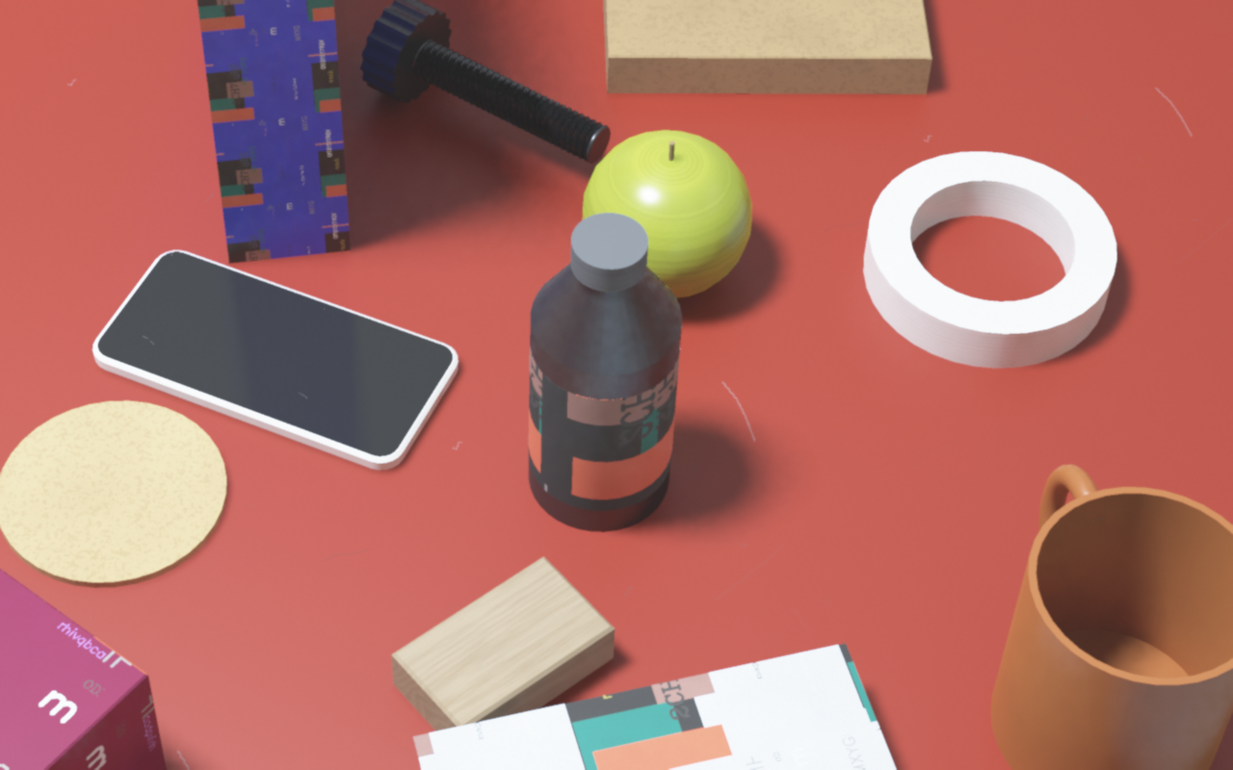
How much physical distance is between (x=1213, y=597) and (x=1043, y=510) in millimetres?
78

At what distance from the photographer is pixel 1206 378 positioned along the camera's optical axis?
1163mm

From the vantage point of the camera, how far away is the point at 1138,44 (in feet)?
4.27

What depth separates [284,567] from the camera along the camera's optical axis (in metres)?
1.08

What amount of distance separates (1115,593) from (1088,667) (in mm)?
106

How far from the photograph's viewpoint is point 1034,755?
3.306ft

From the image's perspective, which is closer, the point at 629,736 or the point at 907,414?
the point at 629,736

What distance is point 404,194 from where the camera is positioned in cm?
121.9

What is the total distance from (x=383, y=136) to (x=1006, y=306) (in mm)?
311

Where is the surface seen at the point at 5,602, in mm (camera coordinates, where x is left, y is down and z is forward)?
(230, 82, 972)

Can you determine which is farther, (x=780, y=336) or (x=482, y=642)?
(x=780, y=336)

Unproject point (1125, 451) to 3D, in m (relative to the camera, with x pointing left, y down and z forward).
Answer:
(-0.224, 0.029, 1.134)

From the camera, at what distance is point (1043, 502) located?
1051 mm

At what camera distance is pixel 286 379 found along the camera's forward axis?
3.719ft

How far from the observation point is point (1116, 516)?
1.01 meters

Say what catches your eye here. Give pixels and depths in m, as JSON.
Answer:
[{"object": "phone", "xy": [277, 359], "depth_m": 1.141}, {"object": "coaster", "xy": [112, 494], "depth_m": 1.096}]

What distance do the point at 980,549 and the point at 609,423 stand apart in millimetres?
176

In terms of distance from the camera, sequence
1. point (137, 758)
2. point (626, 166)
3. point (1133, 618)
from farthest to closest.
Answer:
1. point (626, 166)
2. point (1133, 618)
3. point (137, 758)
